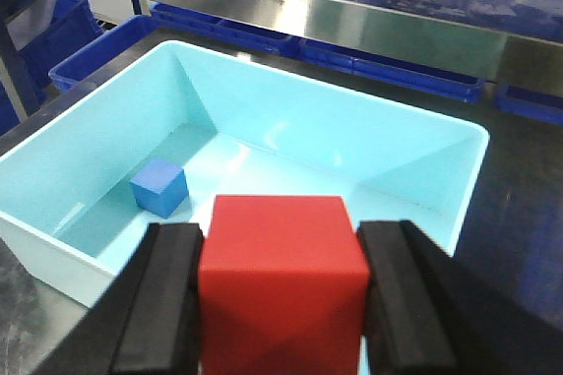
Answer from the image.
Of the two, the red cube at 280,247 and the small blue cube at 160,188, the farther is the small blue cube.
For the small blue cube at 160,188, the width is 5 centimetres.
The teal tub lies at a distance from the small blue cube at 160,188 of about 11 centimetres.
